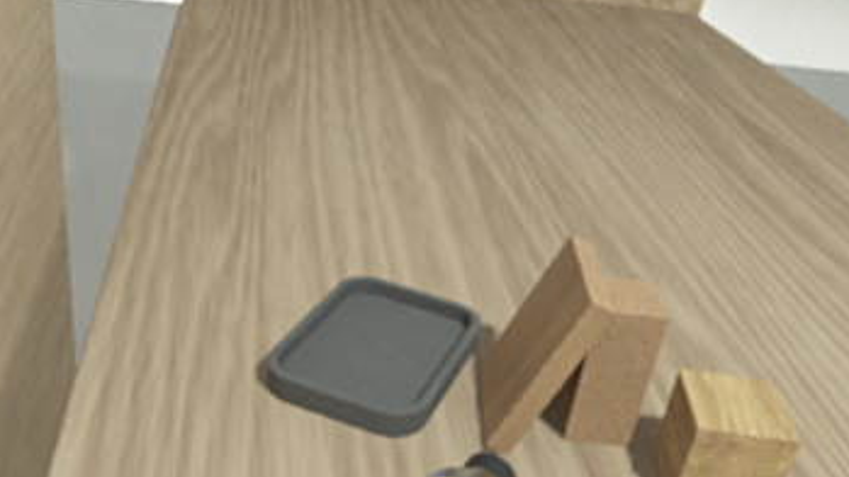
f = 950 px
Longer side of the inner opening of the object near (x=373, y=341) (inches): 5.2
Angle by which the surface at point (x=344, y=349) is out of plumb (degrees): 90
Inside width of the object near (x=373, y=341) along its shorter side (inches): 3.6
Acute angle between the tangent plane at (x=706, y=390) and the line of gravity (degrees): 90
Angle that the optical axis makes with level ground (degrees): 26
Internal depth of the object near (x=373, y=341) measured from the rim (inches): 0.4
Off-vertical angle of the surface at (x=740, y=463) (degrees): 0
